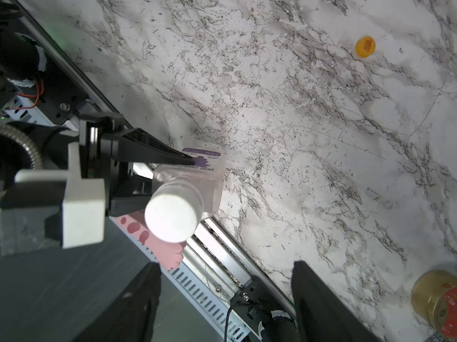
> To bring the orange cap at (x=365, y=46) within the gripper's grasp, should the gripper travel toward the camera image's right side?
yes
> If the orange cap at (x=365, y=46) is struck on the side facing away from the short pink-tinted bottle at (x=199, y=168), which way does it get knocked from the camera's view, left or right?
left
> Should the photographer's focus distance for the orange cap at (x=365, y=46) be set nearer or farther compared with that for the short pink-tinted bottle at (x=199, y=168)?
farther
